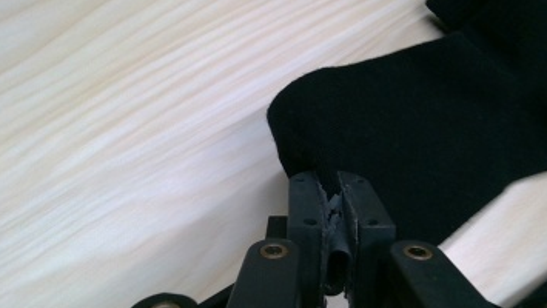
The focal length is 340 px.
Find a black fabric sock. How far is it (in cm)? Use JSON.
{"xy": [446, 117], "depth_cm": 16.7}
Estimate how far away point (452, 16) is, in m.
0.192
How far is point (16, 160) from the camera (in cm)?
13.1
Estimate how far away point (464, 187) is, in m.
0.156
